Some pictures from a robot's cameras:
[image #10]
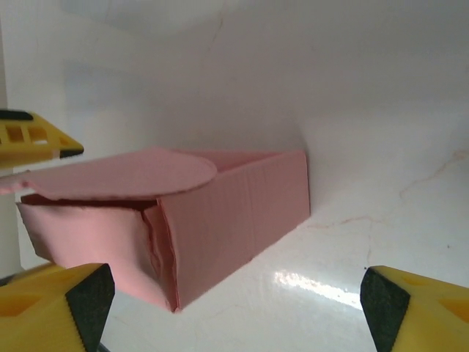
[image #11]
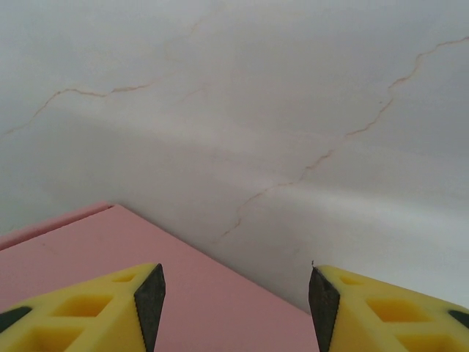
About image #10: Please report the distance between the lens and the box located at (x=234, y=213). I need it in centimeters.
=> 11.6 centimetres.
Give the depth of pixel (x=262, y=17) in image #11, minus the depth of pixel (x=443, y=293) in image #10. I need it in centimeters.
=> 10.5 centimetres.
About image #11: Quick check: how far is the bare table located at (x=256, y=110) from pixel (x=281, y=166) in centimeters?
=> 3.7 centimetres.
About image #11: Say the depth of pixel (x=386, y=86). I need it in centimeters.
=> 15.9 centimetres.
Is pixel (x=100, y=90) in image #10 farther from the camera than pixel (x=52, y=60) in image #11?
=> Yes.
